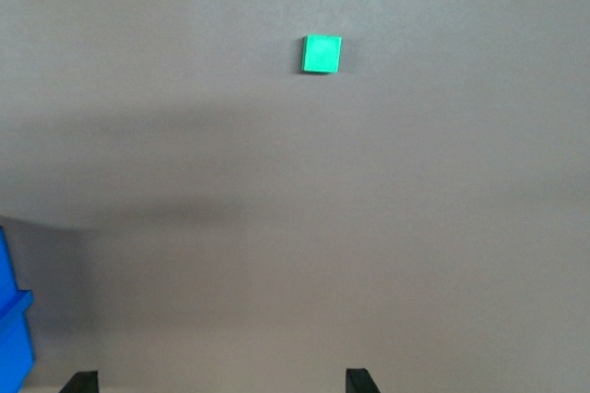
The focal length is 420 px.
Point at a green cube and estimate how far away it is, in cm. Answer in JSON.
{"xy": [320, 49], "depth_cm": 43.2}
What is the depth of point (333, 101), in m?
0.475
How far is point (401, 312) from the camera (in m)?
0.575
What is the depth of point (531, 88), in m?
0.461
